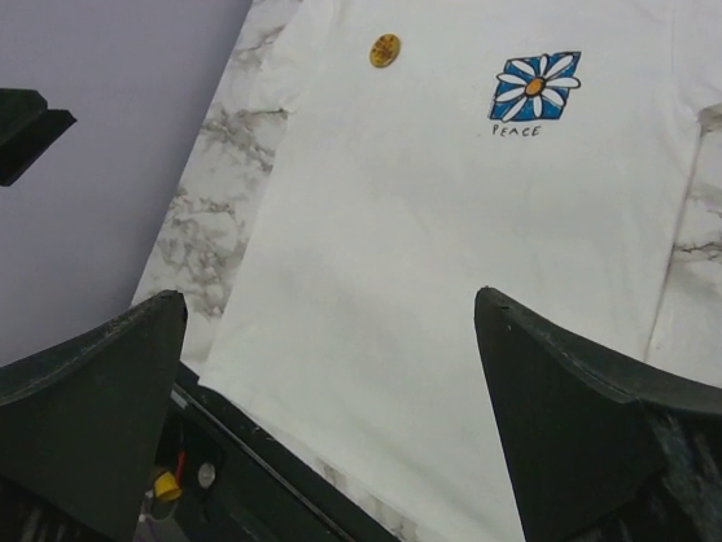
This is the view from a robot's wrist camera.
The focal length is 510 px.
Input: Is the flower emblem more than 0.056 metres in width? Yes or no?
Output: yes
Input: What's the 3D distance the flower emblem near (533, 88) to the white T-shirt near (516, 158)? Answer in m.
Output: It's about 0.074 metres.
